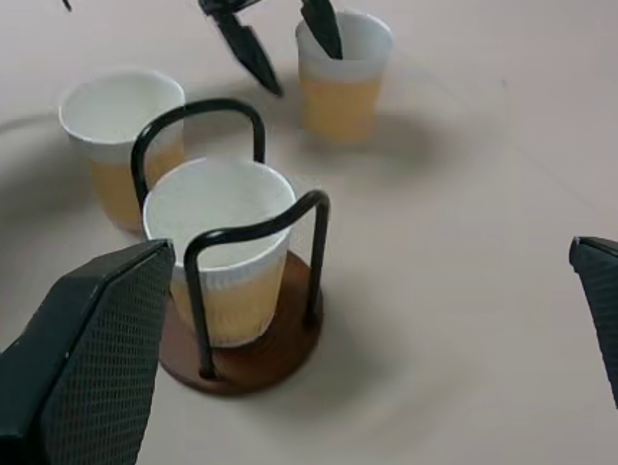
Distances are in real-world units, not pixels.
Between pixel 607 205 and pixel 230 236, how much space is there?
31.3cm

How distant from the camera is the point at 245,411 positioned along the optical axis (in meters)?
0.298

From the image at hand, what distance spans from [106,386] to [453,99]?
460mm

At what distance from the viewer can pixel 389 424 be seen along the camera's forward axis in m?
0.300

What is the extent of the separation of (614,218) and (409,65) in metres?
0.222

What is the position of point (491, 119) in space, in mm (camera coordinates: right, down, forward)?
(154, -95, 471)

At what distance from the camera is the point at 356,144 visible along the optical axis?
1.441 ft

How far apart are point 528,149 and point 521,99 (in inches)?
2.71

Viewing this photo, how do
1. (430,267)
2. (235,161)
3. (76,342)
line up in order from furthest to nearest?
(430,267)
(235,161)
(76,342)

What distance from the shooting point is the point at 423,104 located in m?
0.478

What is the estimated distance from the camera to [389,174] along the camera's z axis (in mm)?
419

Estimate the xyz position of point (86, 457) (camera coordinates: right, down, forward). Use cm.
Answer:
(-2.6, 2.6, 6.8)

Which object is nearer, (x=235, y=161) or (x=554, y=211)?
(x=235, y=161)

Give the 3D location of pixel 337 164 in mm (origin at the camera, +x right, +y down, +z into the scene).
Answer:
(21, -51, 423)

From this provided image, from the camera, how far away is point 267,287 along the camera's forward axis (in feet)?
0.908

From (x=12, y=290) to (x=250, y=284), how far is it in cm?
16.7

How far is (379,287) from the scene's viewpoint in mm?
352

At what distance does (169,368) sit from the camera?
30.5cm

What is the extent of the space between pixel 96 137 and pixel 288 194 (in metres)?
0.146

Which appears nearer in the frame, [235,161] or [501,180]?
[235,161]

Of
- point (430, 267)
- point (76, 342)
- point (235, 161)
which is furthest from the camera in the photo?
point (430, 267)

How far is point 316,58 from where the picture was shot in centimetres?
37.9

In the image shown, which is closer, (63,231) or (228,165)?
(228,165)
